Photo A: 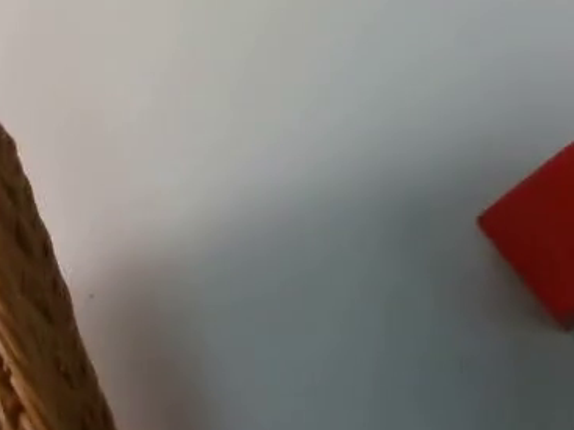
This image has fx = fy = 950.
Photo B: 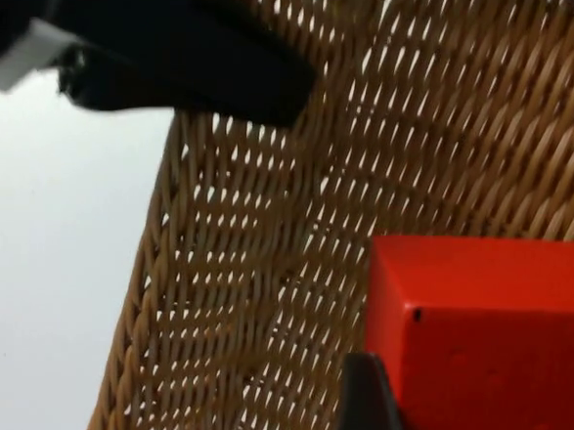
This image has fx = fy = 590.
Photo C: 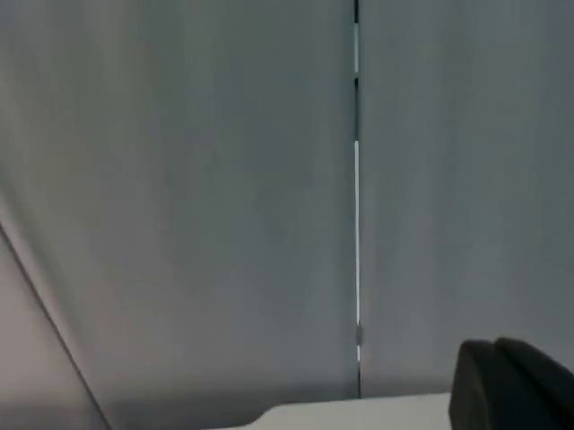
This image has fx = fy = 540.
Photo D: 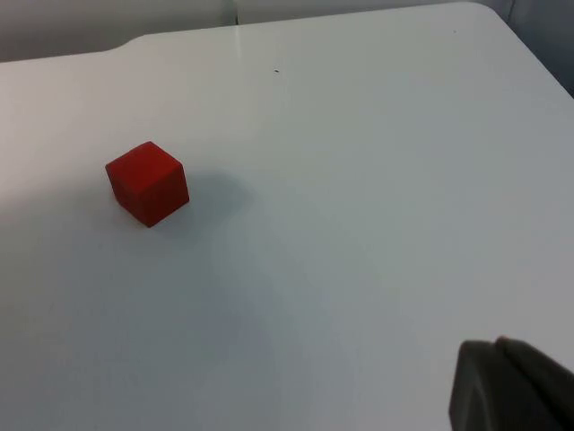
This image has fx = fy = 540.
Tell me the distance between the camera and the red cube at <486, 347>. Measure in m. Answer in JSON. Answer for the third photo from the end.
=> {"result_m": 0.095}
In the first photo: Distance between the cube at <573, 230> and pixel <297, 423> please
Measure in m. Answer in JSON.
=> {"result_m": 0.149}
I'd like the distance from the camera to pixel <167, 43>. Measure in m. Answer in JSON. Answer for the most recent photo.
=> {"result_m": 0.718}
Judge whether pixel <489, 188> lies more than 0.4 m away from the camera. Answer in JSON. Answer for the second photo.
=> {"result": false}
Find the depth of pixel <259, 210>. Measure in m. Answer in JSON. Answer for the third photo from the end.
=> {"result_m": 0.218}
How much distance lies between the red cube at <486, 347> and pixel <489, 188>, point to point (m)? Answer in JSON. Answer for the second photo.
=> {"result_m": 0.118}
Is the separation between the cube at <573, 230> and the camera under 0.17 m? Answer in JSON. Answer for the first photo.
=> {"result": false}
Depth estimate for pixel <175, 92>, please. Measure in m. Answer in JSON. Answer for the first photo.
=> {"result_m": 0.471}
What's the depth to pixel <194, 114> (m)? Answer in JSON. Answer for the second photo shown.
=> {"result_m": 0.183}
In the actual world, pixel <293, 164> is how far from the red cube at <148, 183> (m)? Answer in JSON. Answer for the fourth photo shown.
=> {"result_m": 0.157}
